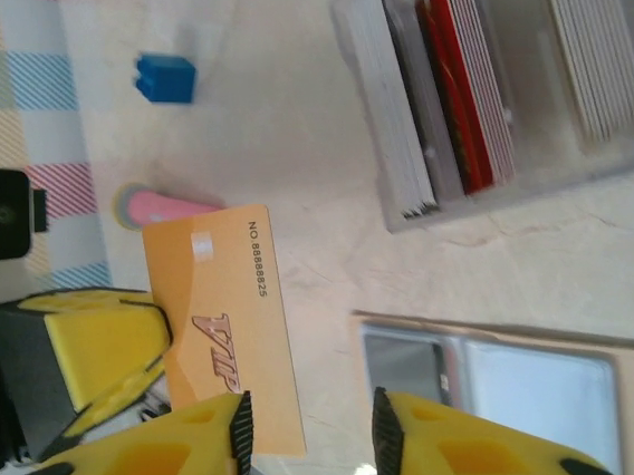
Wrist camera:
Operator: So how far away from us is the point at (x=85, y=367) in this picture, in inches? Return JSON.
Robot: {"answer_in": 5.7}
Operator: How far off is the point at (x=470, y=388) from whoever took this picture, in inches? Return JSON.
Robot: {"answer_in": 8.5}
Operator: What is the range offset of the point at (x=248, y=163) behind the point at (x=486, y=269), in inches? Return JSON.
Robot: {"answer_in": 5.4}
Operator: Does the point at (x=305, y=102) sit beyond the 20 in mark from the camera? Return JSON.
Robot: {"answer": false}
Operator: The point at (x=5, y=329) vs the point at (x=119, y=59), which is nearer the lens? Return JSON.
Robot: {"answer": "point at (x=5, y=329)"}
